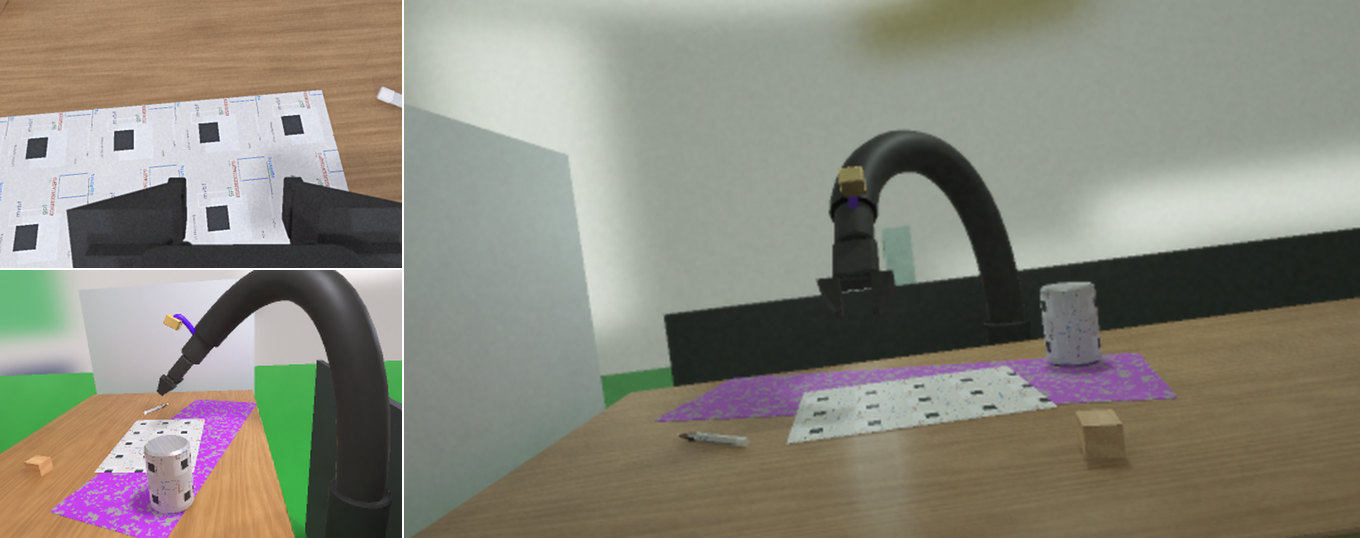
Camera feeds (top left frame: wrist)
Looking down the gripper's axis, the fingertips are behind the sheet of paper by 5 inches.
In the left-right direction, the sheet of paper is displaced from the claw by 2 inches to the left.
